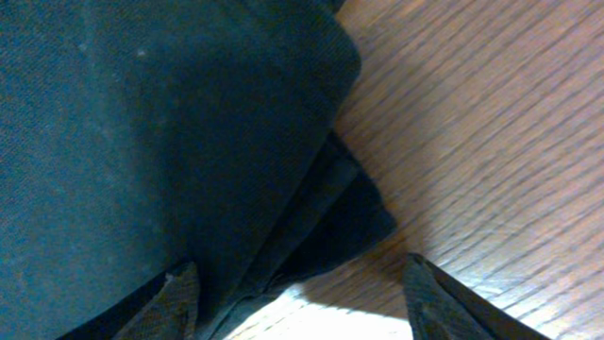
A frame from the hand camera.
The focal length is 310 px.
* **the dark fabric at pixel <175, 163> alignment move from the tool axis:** 3.7 cm left and 3.5 cm up
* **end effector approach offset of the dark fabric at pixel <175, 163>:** 1.1 cm
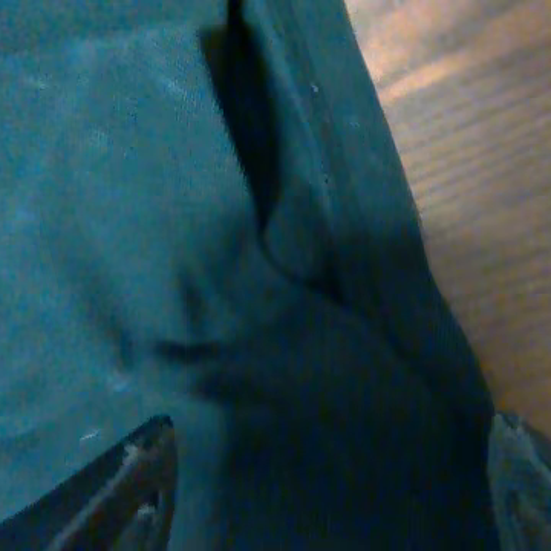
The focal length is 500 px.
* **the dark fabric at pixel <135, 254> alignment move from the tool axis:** 5.5 cm left and 1.7 cm up
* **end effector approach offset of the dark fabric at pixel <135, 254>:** 5.8 cm
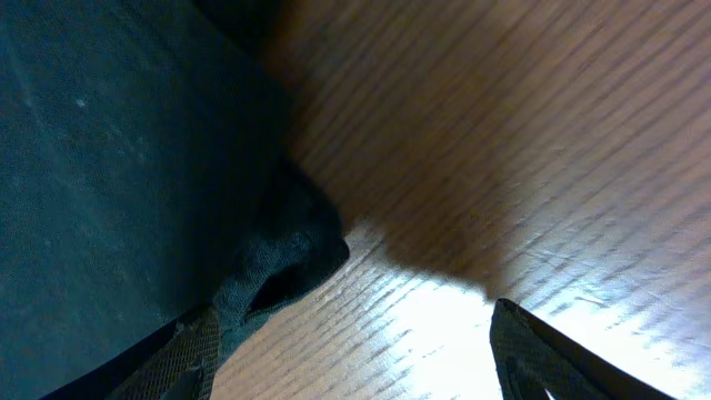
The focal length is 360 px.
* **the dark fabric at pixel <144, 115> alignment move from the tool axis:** 5.8 cm left and 5.1 cm up
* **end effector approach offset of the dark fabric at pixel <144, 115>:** 2.8 cm
